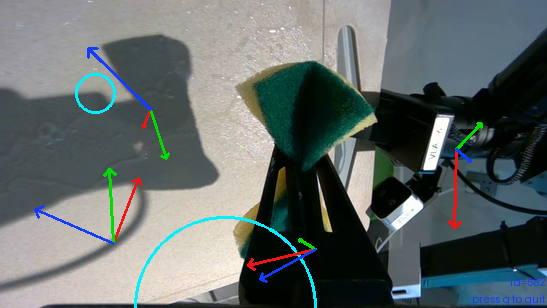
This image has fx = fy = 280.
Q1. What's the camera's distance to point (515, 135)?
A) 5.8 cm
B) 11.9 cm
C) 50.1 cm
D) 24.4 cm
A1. D

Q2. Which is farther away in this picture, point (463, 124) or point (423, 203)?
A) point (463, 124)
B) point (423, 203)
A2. B

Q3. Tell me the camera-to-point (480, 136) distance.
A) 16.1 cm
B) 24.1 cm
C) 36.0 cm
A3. B

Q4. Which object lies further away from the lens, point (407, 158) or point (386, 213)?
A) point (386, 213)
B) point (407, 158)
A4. A

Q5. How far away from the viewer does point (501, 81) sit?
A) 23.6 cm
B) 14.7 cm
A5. A

